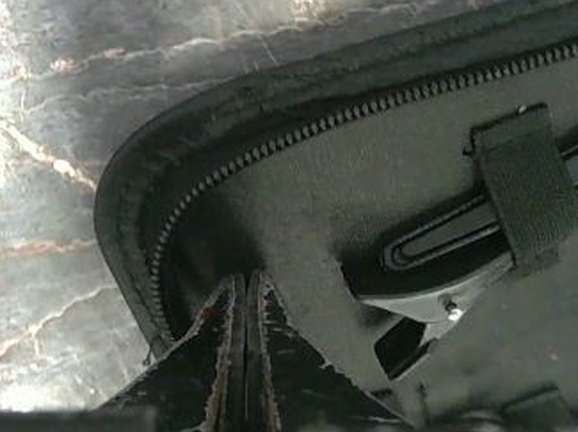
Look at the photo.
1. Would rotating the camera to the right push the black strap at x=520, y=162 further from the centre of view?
No.
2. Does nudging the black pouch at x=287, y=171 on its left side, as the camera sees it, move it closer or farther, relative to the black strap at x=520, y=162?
Closer.
